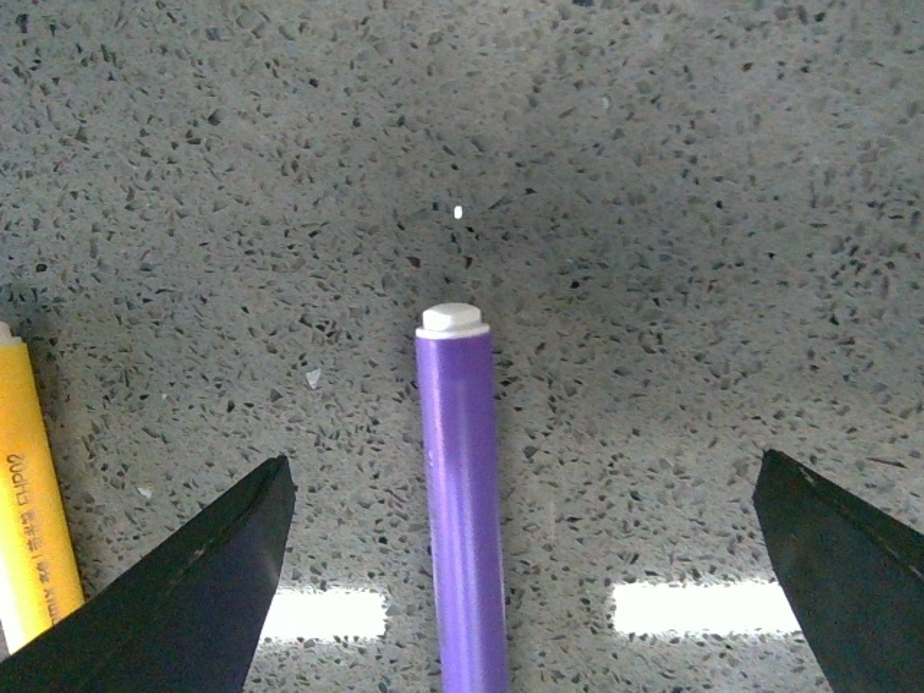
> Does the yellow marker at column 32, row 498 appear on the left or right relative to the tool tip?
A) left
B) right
A
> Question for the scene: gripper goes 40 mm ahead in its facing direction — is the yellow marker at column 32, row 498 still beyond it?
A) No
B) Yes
A
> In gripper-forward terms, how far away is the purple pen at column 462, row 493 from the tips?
14 mm
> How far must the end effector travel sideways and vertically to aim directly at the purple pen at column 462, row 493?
Left 9 mm, down 17 mm
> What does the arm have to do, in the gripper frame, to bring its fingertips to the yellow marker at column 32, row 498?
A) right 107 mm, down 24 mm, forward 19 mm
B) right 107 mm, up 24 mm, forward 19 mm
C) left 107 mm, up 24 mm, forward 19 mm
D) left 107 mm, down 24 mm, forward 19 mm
D
